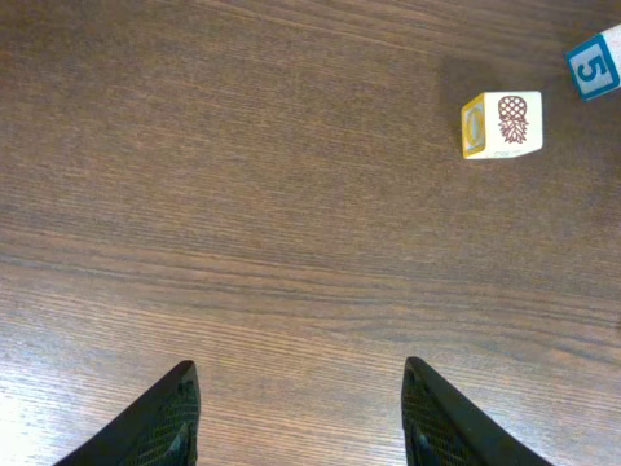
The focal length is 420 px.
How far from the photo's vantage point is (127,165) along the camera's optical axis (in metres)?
0.239

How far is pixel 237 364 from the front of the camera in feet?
0.798

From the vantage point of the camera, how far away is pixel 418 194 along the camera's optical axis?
0.810ft

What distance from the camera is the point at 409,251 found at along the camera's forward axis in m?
0.247

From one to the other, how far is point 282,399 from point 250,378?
0.89 inches

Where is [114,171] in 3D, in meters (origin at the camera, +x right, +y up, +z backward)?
(-0.113, 0.035, -0.239)

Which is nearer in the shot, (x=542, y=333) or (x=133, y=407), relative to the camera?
(x=133, y=407)

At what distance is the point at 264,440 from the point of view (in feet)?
0.802

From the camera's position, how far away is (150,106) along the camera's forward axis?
24.0 cm

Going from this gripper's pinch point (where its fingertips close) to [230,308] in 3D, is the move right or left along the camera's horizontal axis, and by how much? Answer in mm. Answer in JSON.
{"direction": "left", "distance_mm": 44}

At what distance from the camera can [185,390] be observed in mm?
82

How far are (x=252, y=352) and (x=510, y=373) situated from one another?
153mm

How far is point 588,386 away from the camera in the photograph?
0.829ft

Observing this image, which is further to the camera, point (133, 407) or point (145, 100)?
point (145, 100)

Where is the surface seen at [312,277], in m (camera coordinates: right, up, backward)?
(0.001, -0.026, -0.245)

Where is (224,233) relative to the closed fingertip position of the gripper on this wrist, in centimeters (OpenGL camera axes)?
(-4.7, 3.3, -14.7)

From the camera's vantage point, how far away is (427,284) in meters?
0.248

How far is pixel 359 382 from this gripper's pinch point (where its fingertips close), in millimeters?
164

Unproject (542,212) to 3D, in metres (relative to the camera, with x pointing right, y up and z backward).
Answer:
(0.138, 0.012, -0.250)

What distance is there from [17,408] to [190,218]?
0.490 ft

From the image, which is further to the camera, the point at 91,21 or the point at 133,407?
the point at 91,21

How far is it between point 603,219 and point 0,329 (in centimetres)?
36.0

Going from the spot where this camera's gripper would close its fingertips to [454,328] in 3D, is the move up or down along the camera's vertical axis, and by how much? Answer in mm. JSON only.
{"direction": "down", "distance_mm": 22}

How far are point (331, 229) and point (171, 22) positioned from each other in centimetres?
15.1

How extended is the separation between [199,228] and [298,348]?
0.296 ft
